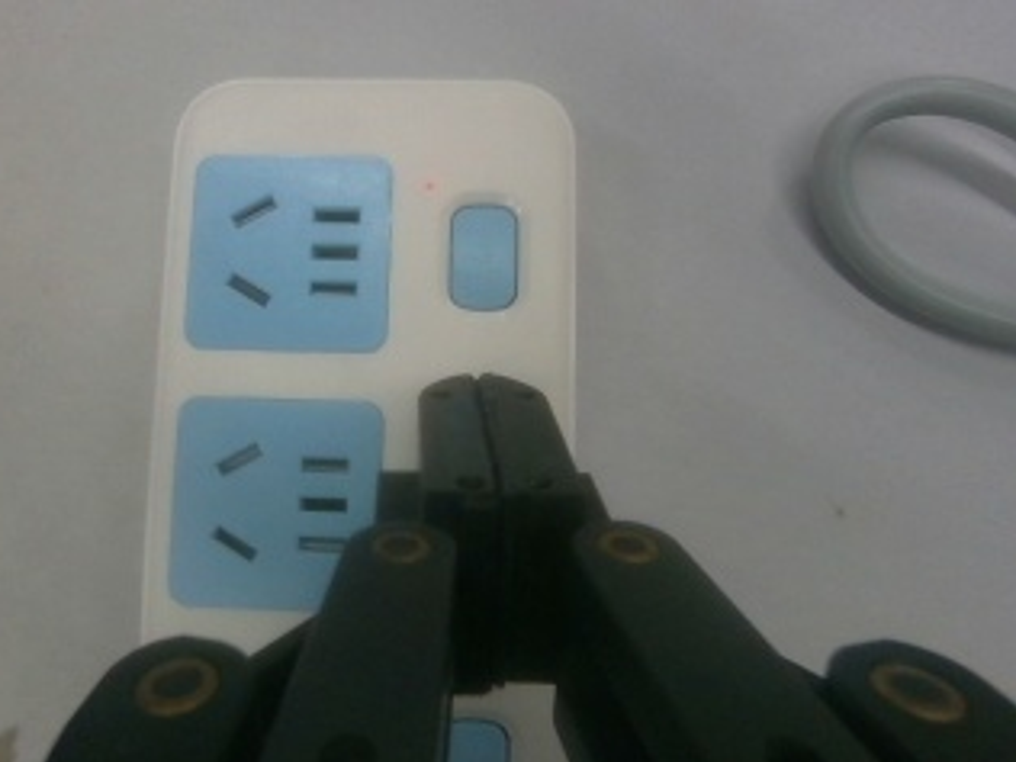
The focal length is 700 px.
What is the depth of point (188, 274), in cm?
11.9
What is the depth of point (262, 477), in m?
0.12
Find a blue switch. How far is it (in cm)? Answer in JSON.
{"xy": [483, 284], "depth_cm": 11.7}
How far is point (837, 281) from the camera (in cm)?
14.4
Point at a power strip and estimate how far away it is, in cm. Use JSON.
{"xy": [371, 271], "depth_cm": 11.8}
